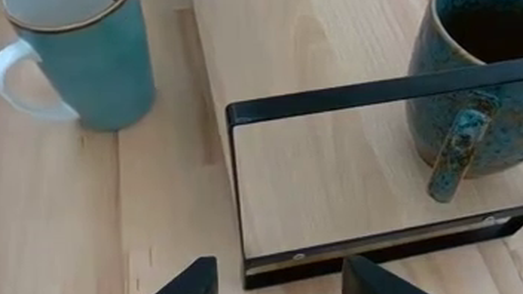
[request] Packing a shelf left to right in the order shown in the photo, does the dark mottled mug at (519, 5) go in before or after the teal-grey mug at (80, 30)?
[reply] After.
[request] Using column numbers that increase to the right, is the column of the dark mottled mug at (519, 5) the bigger number compared with the teal-grey mug at (80, 30)?
[reply] Yes.
